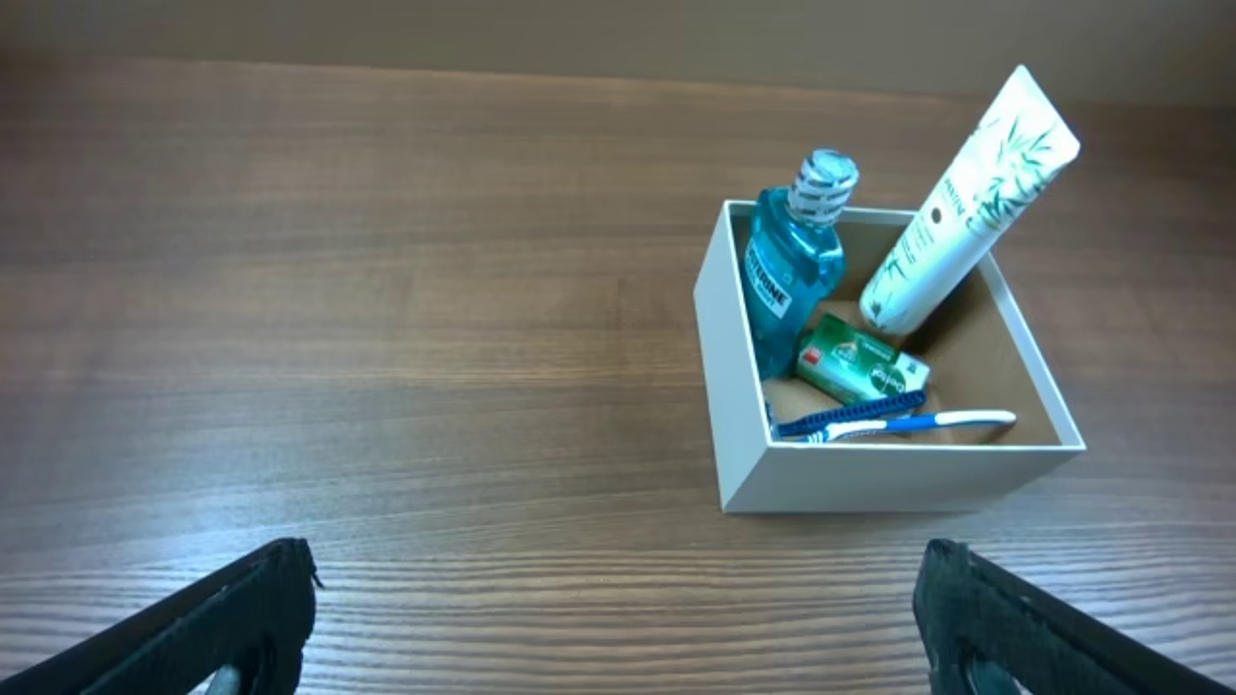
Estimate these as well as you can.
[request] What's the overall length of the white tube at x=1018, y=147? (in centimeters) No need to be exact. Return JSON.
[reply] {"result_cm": 18}
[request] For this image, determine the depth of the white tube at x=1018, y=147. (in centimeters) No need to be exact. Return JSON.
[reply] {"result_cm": 35}
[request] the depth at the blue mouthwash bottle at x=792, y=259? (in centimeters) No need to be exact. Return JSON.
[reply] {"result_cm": 37}
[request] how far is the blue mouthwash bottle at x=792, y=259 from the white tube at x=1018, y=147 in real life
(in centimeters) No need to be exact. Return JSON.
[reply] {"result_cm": 14}
